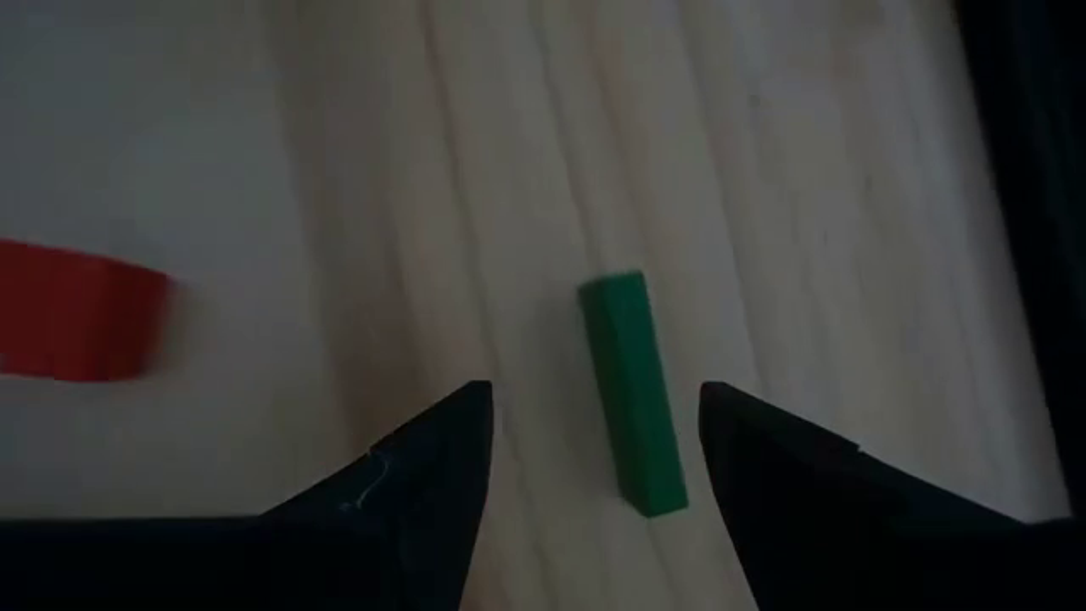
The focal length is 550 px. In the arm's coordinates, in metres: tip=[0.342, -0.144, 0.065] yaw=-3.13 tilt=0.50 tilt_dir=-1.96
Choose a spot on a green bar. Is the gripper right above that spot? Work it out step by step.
Green bar: at (632, 394)
Going straight down, the gripper lands at: (535, 385)
Error right in the image ≈ 0.025 m
Error up in the image ≈ -0.002 m
Image right, in the arm's axes = (cos(yaw), sin(yaw)) = (cos(-3.13), sin(-3.13)) = (-1.000, -0.012)
Image up, in the arm's axes = (-sin(yaw), cos(yaw)) = (0.012, -1.000)
Move = error right × image right + error up × image up = 0.025 × (-1.000, -0.012) + (-0.002) × (0.012, -1.000) = (-0.025, 0.002) m
Target = tip + move = (0.342, -0.144) + (-0.025, 0.002) = (0.317, -0.142) m
Length of the move = √((-0.025)² + 0.002²) = 0.025 m
Lined up (within 0.02 m)? 0.025 ≥ 0.02, so no
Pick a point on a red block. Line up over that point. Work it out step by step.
Red block: at (77, 331)
Going straight down, the gripper lands at: (535, 385)
Error right in the image ≈ -0.115 m
Error up in the image ≈ 0.014 m
Image right, in the arm's axes = (cos(yaw), sin(yaw)) = (cos(-3.13), sin(-3.13)) = (-1.000, -0.012)
Image up, in the arm's axes = (-sin(yaw), cos(yaw)) = (0.012, -1.000)
Move = error right × image right + error up × image up = -0.115 × (-1.000, -0.012) + 0.014 × (0.012, -1.000) = (0.115, -0.013) m
Target = tip + move = (0.342, -0.144) + (0.115, -0.013) = (0.457, -0.157) m
Length of the move = √(0.115² + (-0.013)²) = 0.116 m
Lined up to begin with (within 0.02 m)? 0.116 ≥ 0.02, so no
